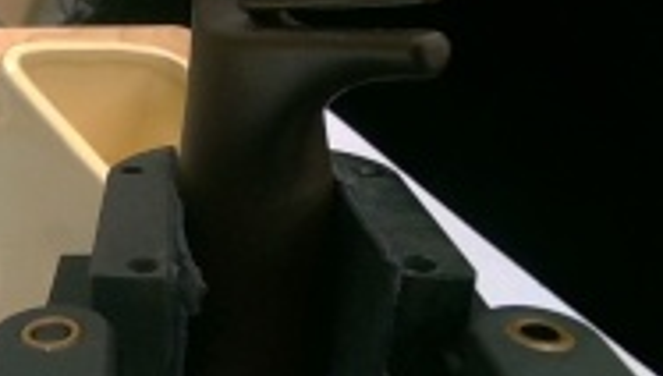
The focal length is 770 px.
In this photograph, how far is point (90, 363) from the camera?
65mm

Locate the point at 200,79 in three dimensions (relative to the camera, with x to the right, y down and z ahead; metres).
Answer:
(-0.016, -0.013, 0.093)

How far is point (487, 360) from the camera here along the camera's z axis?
74 mm

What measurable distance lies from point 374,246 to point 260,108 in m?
0.020

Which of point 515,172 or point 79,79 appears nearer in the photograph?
point 79,79

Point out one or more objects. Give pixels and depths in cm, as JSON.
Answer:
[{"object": "comb", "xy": [264, 242], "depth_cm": 9.4}, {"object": "cup", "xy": [8, 225], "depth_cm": 20.9}]

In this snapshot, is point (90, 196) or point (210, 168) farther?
point (90, 196)

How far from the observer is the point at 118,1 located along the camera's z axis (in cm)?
157.7

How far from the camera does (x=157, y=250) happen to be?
3.20 inches

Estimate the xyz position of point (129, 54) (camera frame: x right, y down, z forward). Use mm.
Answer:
(-70, -46, 259)

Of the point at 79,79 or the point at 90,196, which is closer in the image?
the point at 90,196

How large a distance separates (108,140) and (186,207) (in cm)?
18.8

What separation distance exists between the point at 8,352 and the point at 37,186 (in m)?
0.146

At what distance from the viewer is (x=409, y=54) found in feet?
0.285

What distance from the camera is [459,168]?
134.4 centimetres

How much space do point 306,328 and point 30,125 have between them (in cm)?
13.4

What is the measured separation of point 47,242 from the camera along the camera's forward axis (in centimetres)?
20.2

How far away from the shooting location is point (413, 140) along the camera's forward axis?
137.6 cm
